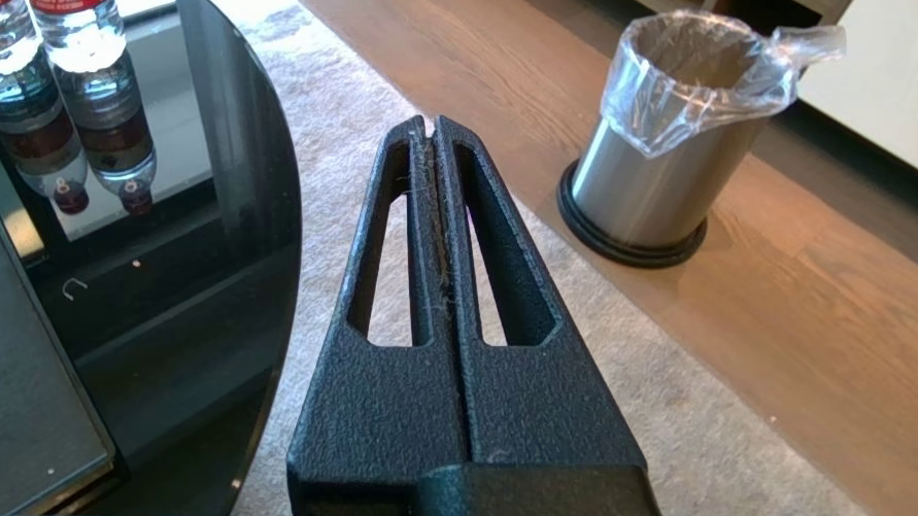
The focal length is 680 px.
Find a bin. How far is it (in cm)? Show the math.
Pixel: (652, 164)
Endpoints: (585, 243), (746, 25)
Apparent size = √((746 - 585)² + (243 - 25)²) = 271 px
Real size ≈ 37.3 cm
Distance = focal length · real size / apparent size = 680 · 37.3 / 271 = 93.6 cm
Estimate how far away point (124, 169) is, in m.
0.489
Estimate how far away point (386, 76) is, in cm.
128.5
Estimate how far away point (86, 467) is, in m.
0.338
